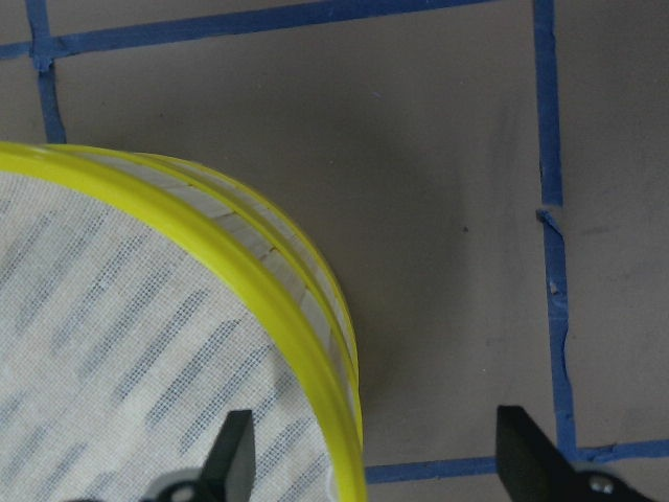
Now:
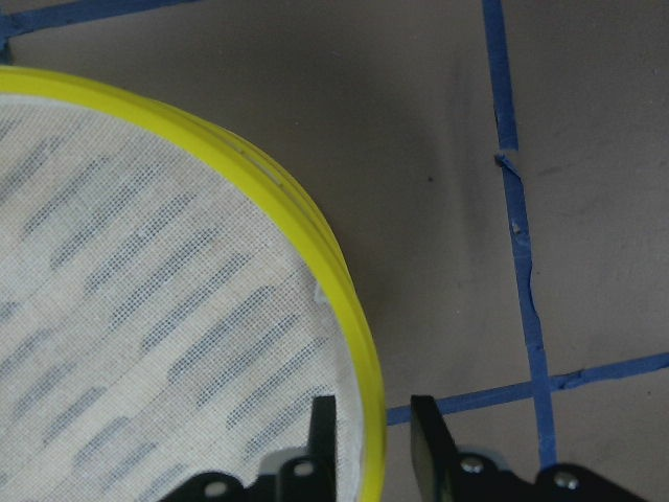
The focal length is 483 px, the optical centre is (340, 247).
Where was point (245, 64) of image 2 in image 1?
[283, 99]
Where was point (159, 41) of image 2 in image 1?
[199, 71]
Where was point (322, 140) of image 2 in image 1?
[355, 181]
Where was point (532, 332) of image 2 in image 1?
[562, 399]
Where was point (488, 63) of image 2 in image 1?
[537, 113]
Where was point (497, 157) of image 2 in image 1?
[538, 212]
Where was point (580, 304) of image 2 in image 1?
[618, 375]
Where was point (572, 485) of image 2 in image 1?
on the gripper
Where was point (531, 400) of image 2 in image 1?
hidden
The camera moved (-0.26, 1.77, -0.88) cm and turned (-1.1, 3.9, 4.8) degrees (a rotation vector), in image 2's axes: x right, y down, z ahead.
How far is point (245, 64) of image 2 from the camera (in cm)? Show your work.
In image 1: (283, 99)
Lens distortion: small
With the camera's turn undone = (283, 99) rotated by (1.1, -3.9, -4.8) degrees = (236, 94)
Parallax in y = 94 − 64 = 30 px
Pixels from centre = 94 − 247 = -153 px
Depth = (focal length × move down − pixels from centre × move ahead) ÷ parallax = (483 × 1.77 − (-153) × (-0.88)) ÷ 30 = (854.91 − 134.64) ÷ 30 = 720.27 ÷ 30 = 24.0 cm
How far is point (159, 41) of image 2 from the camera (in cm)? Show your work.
In image 1: (199, 71)
Lens distortion: small
With the camera's turn undone = (199, 71) rotated by (1.1, -3.9, -4.8) degrees = (146, 70)
Parallax in y = 70 − 41 = 29 px
Pixels from centre = 70 − 247 = -177 px
Depth = (focal length × move down − pixels from centre × move ahead) ÷ parallax = (483 × 1.77 − (-177) × (-0.88)) ÷ 29 = (854.91 − 155.76) ÷ 29 = 699.15 ÷ 29 = 24.1 cm
